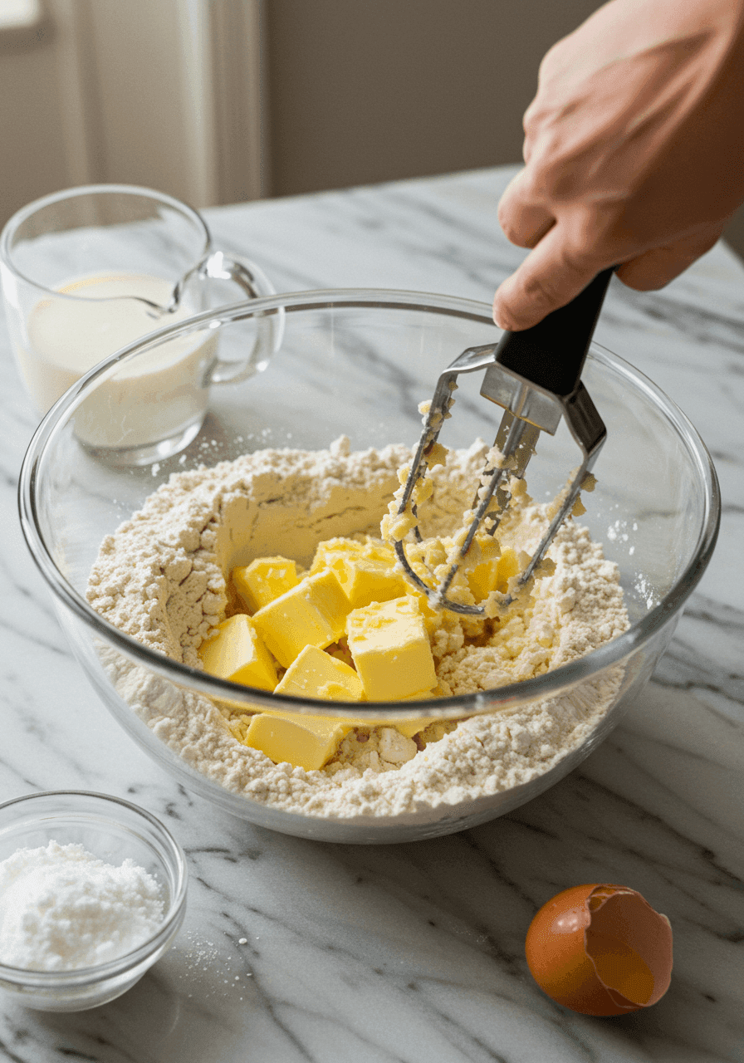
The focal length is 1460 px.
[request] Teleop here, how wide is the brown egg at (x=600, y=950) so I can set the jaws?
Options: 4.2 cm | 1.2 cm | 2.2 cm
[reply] 4.2 cm
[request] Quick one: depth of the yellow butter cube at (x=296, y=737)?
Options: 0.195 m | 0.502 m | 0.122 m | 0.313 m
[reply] 0.502 m
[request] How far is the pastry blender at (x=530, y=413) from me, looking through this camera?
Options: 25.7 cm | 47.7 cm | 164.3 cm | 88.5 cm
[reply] 47.7 cm
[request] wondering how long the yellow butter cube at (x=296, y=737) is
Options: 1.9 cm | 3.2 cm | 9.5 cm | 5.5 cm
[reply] 3.2 cm
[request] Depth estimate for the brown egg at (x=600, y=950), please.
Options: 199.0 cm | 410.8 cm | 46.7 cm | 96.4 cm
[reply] 46.7 cm
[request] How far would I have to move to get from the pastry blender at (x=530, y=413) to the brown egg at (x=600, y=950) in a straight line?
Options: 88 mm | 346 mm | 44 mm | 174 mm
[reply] 174 mm
